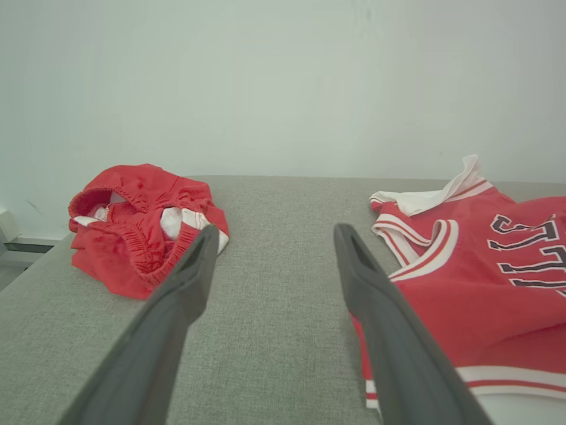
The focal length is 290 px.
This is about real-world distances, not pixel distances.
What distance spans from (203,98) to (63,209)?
53.0 centimetres

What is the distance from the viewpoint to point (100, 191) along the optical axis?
31.8 centimetres

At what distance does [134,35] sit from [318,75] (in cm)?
37.1

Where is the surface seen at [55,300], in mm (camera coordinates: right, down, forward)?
(-217, 84, 256)

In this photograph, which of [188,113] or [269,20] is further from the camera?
[188,113]

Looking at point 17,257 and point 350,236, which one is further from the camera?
point 17,257

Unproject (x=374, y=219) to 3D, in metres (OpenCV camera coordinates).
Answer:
(0.108, 0.009, 0.340)

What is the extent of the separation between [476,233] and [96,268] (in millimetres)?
376

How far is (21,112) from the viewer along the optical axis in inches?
25.73

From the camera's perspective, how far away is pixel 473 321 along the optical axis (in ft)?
0.612

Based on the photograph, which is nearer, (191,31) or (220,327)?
(220,327)

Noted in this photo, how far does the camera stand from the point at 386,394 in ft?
0.219

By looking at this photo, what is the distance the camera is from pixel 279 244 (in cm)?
30.5

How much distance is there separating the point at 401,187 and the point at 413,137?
23.2 centimetres

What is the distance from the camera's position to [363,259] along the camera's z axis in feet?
0.309

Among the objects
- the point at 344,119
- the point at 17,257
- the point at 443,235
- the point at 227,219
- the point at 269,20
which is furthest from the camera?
the point at 17,257

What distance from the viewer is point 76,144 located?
0.678 metres

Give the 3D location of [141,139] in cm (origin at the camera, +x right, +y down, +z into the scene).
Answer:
(-32.7, -16.9, 65.7)

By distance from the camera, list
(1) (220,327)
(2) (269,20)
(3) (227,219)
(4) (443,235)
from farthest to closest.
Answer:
(2) (269,20)
(3) (227,219)
(4) (443,235)
(1) (220,327)

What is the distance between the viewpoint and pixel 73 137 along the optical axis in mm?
671

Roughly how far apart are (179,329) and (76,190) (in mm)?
848

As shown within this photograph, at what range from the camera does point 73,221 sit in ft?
1.033

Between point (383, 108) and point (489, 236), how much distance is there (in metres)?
0.374
